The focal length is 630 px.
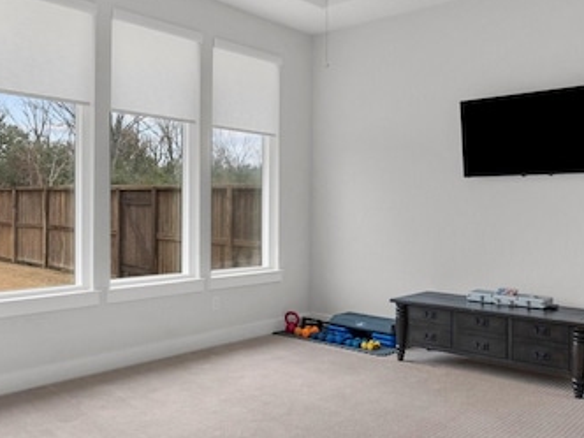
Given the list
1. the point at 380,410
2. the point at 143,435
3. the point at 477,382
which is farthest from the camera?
the point at 477,382

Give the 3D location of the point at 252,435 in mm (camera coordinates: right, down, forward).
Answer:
(-224, 1183, 3435)

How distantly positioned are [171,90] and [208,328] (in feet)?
6.79

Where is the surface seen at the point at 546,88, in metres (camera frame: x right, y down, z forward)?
(1.98, -1.03, 5.15)

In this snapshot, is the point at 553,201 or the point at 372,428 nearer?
the point at 372,428

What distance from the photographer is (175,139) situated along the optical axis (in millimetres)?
5273

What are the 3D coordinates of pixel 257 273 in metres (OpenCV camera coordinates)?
(-0.34, 0.52, 5.95)

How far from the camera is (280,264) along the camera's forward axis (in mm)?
6220

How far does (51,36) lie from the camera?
4.20m

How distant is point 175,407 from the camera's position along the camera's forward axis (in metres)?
3.83

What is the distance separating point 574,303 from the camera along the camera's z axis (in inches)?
198

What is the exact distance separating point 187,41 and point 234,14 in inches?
26.2

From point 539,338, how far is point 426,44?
8.93 feet

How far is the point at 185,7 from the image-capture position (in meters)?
5.18

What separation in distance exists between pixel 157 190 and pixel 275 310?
5.87ft

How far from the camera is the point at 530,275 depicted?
525cm

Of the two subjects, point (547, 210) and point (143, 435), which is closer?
point (143, 435)

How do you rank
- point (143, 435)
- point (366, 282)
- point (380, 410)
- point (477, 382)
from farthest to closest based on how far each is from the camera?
point (366, 282) → point (477, 382) → point (380, 410) → point (143, 435)

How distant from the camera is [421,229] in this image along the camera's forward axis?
5810 millimetres

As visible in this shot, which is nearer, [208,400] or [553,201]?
[208,400]

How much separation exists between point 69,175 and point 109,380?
151 cm

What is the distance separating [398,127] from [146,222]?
2.50 m

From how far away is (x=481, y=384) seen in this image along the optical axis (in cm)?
462
